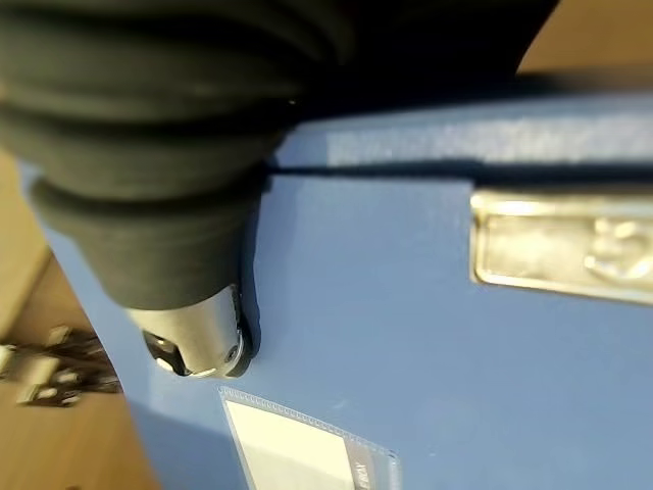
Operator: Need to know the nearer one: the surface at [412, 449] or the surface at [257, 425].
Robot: surface at [412, 449]
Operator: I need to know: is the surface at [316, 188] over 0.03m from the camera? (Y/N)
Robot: Y
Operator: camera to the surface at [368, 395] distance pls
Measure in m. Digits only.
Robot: 0.092
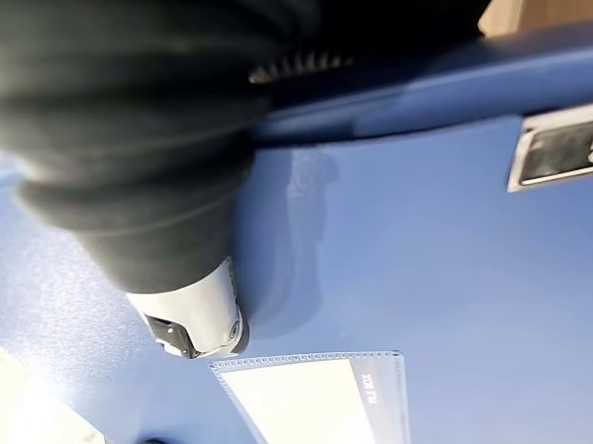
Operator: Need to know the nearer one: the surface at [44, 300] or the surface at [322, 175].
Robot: surface at [322, 175]
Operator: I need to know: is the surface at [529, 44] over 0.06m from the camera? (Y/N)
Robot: Y
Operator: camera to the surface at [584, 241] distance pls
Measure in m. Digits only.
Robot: 0.097
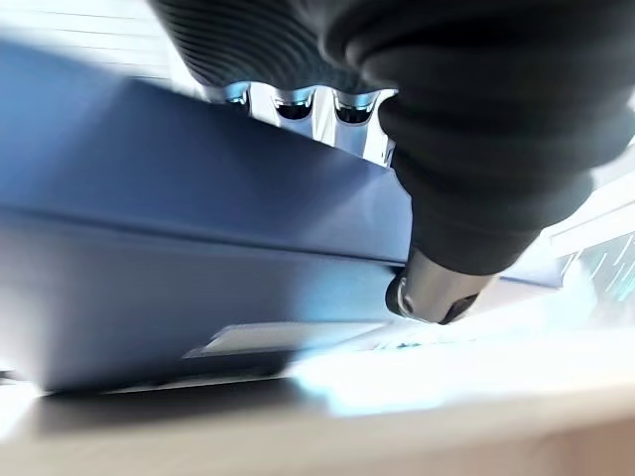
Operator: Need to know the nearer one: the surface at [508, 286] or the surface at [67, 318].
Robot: surface at [67, 318]
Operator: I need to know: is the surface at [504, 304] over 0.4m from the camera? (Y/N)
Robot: N
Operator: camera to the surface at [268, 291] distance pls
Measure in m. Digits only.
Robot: 0.104
